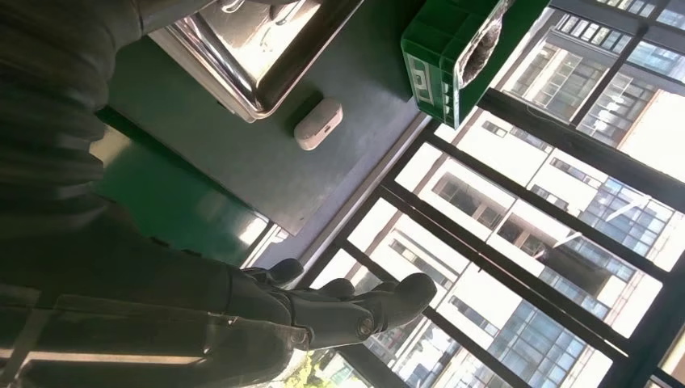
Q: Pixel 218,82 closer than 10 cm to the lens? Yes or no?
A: No
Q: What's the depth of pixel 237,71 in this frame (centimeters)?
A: About 25.2 cm
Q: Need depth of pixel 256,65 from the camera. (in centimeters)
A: About 26.8 cm
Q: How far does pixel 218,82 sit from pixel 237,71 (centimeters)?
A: About 1.7 cm
